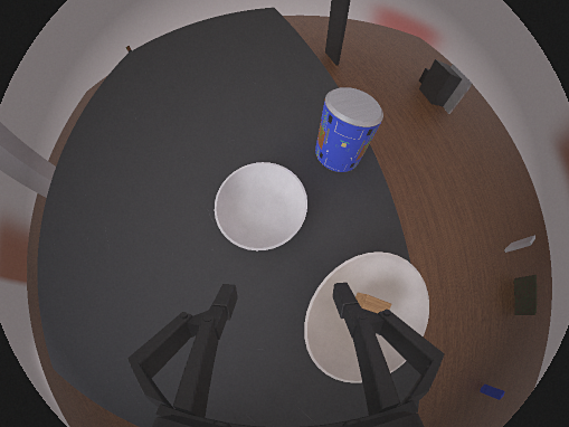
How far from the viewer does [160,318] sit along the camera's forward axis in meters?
0.214

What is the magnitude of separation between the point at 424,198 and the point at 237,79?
4.315ft

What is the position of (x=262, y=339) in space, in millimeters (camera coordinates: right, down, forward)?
(-29, 164, 209)

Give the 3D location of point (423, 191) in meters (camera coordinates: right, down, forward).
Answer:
(0.982, -0.154, 1.090)

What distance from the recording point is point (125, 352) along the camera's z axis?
0.186 meters

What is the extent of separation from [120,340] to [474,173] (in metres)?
2.420

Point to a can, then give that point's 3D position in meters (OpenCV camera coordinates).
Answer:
(347,127), at (0.069, -0.095, 0.188)

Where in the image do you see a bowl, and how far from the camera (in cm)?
[261,206], 26.2 cm

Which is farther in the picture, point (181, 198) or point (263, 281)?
point (181, 198)

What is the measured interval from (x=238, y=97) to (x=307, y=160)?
0.717 ft

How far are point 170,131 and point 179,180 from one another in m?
0.138

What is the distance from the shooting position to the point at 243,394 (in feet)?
0.587

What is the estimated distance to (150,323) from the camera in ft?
0.688

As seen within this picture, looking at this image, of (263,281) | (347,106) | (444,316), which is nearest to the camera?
(347,106)

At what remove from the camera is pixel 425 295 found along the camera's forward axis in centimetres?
18.0

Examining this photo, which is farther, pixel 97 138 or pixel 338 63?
pixel 338 63

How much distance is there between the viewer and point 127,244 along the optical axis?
250 millimetres

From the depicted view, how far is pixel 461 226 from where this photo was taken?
39.38 inches

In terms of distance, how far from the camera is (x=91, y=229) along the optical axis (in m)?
0.259
